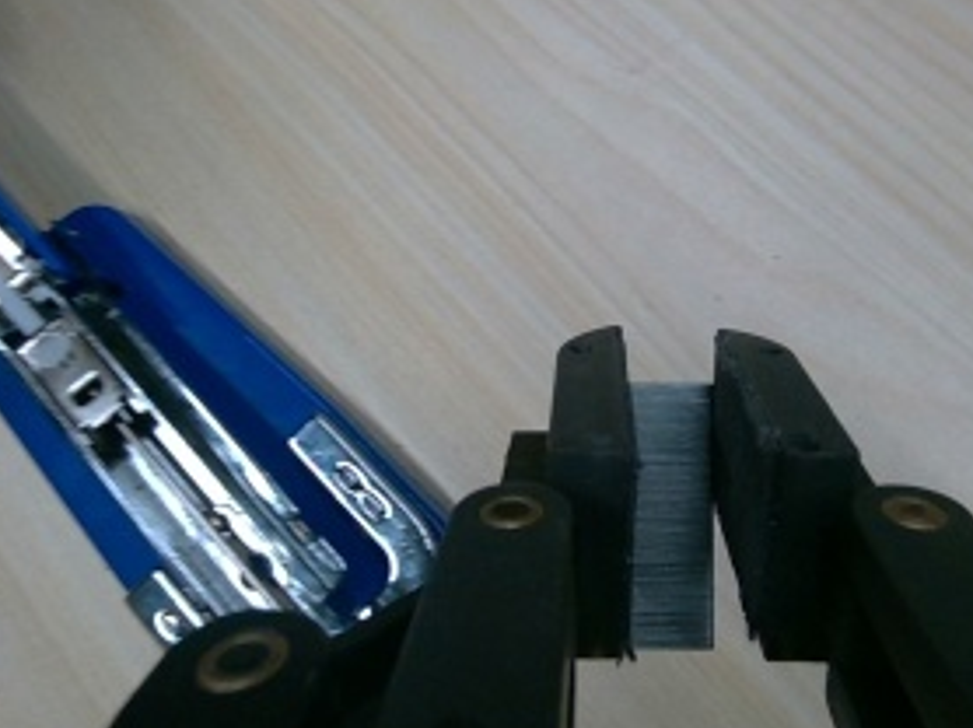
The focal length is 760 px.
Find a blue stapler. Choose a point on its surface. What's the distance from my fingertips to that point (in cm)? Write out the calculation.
Where the fingertips would meet: at (664, 390), depth ≈ 11.2 cm
Blue stapler: at (243, 502), depth ≈ 15.8 cm
Ahead = object depth - fingertip depth = 15.8 - 11.2 = 4.6 cm
Right of the fingertips ≈ -8.4 cm
Down from the fingertips ≈ 2.6 cm
Distance = √(ahead² + right² + down²) = √(4.6² + (-8.4)² + 2.6²) = 9.9 cm
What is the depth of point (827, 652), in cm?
7.8
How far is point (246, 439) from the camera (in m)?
0.163
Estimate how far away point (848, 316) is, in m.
0.180
